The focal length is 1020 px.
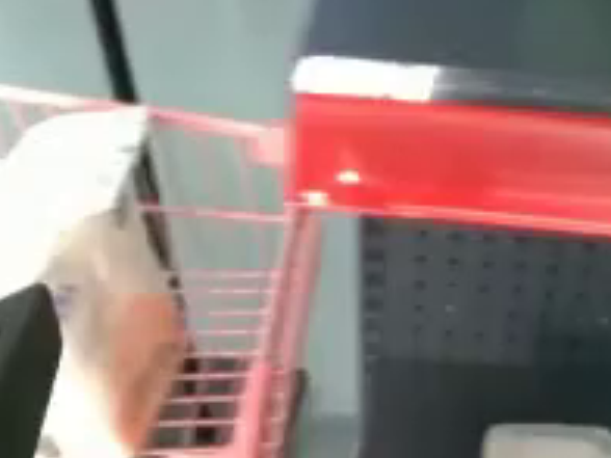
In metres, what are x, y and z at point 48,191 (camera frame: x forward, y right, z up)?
(0.617, -0.148, 0.020)

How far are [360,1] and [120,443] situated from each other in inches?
14.03

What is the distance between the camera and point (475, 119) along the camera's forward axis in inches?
13.46

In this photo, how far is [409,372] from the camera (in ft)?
2.72

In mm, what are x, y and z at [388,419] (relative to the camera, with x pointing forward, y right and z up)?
(792, 66, -150)

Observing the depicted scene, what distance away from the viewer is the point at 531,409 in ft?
2.61

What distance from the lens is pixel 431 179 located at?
345 millimetres

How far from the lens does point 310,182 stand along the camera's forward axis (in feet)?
1.15

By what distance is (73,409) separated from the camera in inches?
24.21

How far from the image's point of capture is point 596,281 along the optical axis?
77.1cm

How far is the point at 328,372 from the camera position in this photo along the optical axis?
149.0 cm

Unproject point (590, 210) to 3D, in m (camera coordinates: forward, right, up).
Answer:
(0.335, 0.095, 0.006)

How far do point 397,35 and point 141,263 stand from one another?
33.9 cm

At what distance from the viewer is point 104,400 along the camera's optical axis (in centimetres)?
62.9

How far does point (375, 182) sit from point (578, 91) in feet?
0.24
